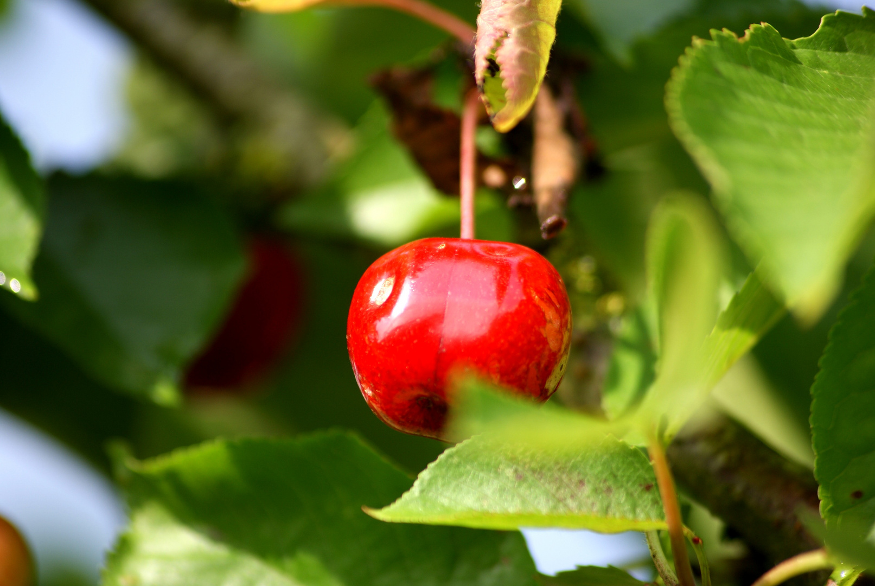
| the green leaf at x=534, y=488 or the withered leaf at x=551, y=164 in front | green leaf |
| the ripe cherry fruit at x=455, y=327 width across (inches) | 0.8 |
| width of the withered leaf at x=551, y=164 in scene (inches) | 0.2 |
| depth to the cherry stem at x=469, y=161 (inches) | 4.8 |
